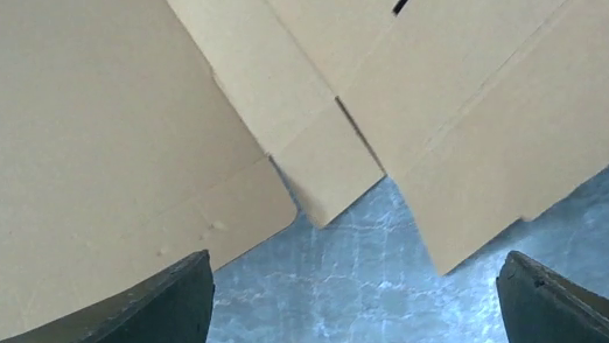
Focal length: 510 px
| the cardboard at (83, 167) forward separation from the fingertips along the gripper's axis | 0.12 metres |
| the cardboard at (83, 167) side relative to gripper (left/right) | Left |
